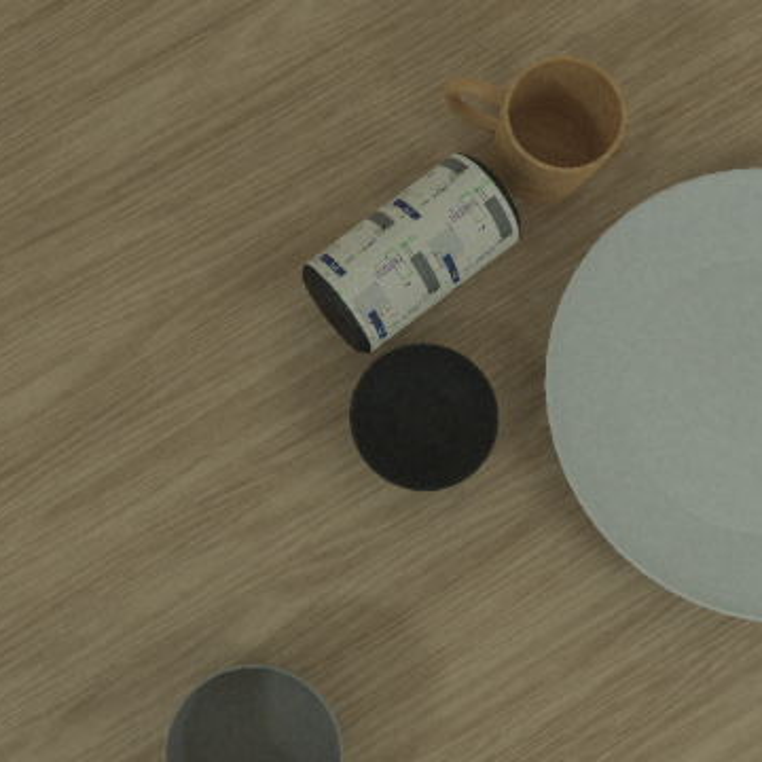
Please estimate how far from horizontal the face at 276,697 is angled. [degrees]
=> About 0 deg
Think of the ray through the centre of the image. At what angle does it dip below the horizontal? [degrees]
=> About 80 deg
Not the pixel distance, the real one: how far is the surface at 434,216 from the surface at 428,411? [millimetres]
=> About 122 mm
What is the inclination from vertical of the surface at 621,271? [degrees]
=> About 66 deg
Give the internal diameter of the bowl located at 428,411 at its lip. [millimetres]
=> About 86 mm
